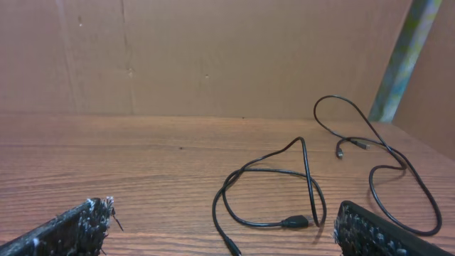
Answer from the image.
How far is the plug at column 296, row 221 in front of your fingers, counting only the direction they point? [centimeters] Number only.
15.8
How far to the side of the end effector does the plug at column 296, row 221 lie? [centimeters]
9.5 to the right
